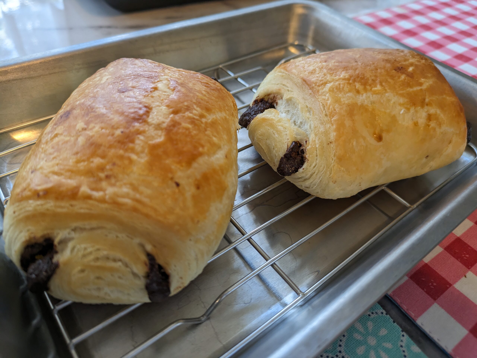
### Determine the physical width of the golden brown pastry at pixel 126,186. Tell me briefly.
The true width of the golden brown pastry at pixel 126,186 is 7.8 cm.

